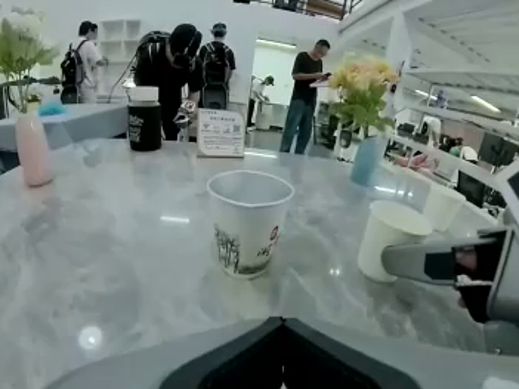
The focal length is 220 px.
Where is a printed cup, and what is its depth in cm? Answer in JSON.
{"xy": [249, 221], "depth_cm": 17.1}
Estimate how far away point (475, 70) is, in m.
1.410
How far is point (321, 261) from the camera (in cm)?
25.5
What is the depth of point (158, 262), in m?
0.206
